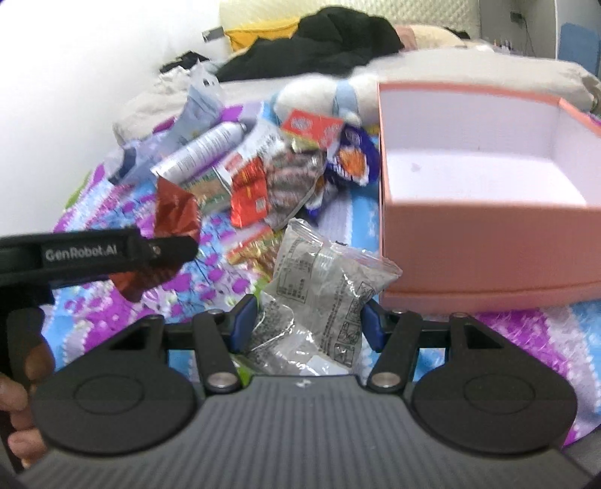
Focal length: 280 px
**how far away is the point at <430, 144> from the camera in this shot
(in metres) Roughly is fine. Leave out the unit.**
0.41

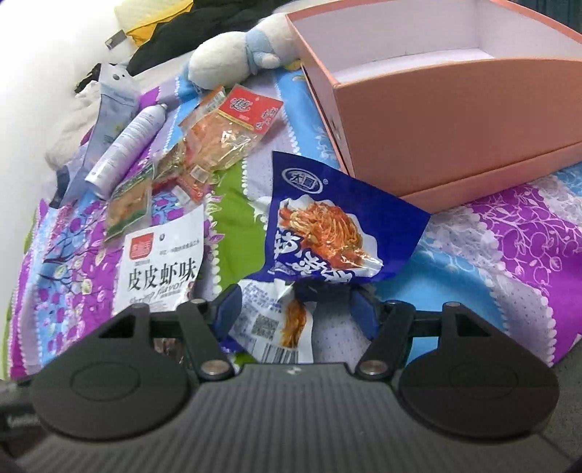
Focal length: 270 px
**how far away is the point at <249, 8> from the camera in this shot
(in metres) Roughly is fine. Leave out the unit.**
0.62

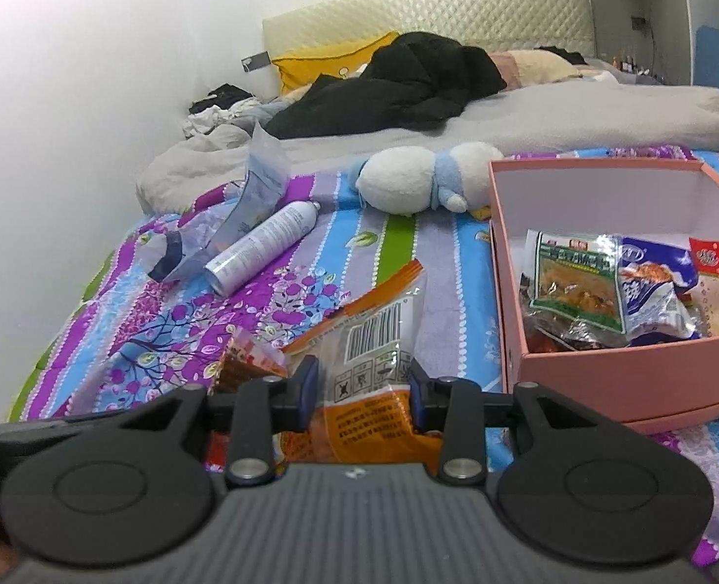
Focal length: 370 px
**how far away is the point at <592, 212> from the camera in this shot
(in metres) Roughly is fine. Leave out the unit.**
0.41

